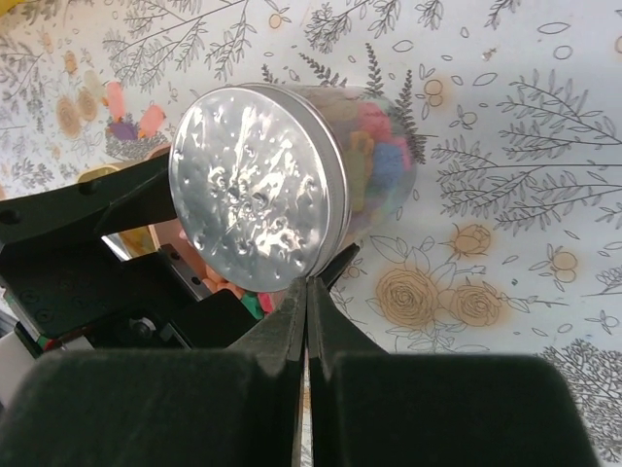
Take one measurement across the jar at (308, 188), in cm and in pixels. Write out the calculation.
Physical size ≈ 12.4 cm
Edges: (171, 188), (411, 188)
Size in the image = 411 − 171 = 240 px
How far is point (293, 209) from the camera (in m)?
0.142
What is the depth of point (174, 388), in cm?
3.3
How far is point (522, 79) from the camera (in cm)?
17.5
